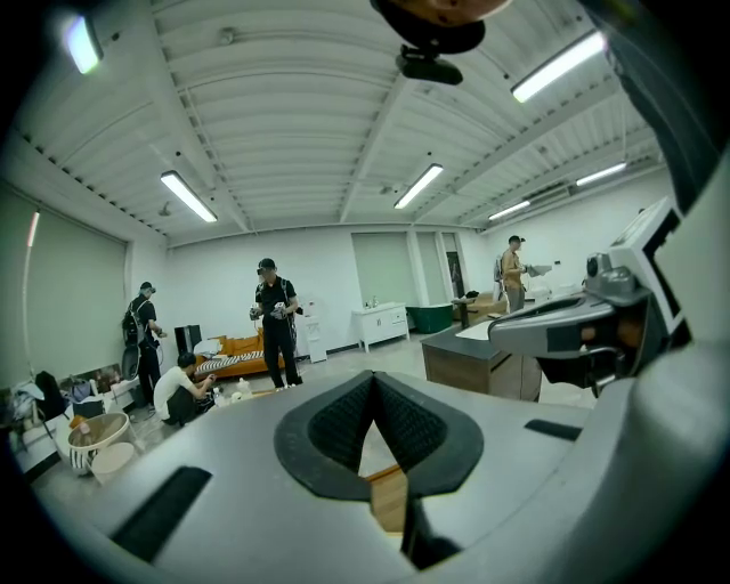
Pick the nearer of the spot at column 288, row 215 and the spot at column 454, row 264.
the spot at column 288, row 215
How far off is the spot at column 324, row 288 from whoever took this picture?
about 3.40 m
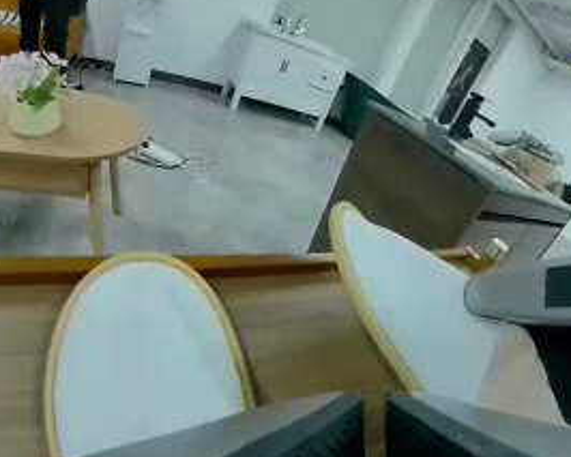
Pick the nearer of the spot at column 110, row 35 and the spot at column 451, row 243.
the spot at column 451, row 243
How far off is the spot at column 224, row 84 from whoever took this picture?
about 3.17 m
